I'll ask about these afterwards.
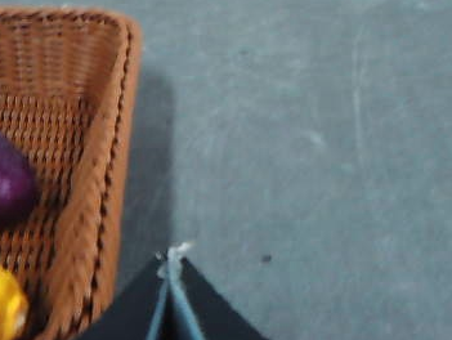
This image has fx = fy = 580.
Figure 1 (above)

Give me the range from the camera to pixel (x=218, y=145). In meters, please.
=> 0.384 m
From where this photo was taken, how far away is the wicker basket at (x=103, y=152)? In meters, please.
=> 0.263 m
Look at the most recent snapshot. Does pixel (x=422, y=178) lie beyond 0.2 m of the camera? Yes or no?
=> yes
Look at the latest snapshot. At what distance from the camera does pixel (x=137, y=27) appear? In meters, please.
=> 0.373 m
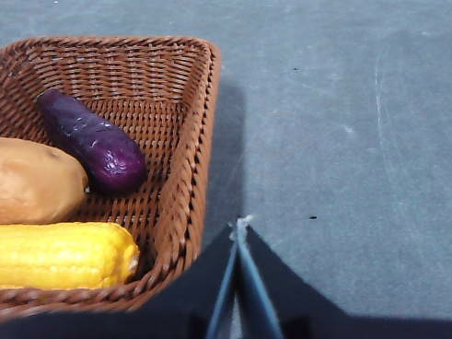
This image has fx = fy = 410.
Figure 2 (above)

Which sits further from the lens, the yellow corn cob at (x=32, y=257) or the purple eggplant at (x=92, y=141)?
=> the purple eggplant
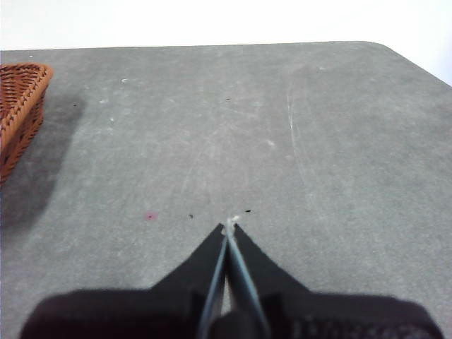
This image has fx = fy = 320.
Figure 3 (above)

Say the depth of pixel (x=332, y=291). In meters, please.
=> 0.235 m
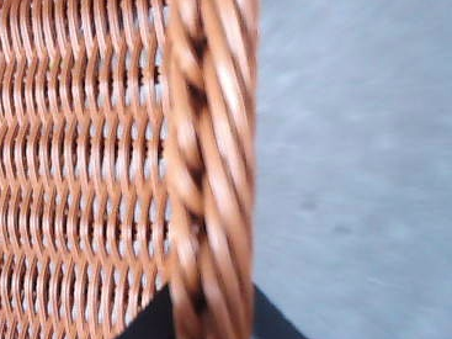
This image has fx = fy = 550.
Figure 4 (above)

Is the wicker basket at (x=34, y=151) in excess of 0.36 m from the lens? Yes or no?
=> no
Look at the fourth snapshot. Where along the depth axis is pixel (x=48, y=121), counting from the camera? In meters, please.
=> 0.205 m
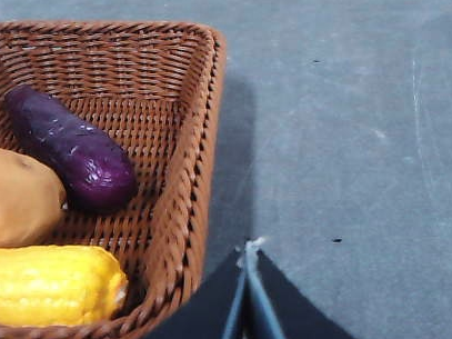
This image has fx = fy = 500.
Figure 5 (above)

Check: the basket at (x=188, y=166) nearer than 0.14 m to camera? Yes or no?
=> no
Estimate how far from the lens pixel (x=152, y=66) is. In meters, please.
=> 0.398 m
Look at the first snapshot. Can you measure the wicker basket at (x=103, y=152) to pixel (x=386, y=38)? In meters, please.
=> 0.351 m
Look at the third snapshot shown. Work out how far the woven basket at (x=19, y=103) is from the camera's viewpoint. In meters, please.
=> 0.330 m
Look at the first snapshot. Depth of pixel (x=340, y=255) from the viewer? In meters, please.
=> 0.313 m
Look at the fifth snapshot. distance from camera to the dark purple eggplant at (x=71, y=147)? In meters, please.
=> 0.281 m
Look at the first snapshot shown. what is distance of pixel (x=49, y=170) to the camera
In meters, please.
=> 0.333 m
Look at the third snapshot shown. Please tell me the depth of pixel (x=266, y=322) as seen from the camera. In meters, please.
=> 0.068 m
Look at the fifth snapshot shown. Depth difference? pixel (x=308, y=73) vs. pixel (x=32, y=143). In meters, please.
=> 0.156 m
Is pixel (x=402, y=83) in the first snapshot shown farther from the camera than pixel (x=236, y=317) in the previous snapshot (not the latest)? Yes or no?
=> yes
